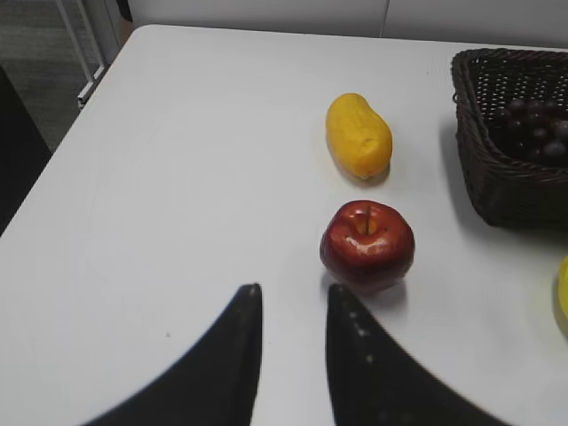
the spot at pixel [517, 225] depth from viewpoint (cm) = 40.4
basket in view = Y.
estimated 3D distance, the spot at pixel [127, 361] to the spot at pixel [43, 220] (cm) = 17.1
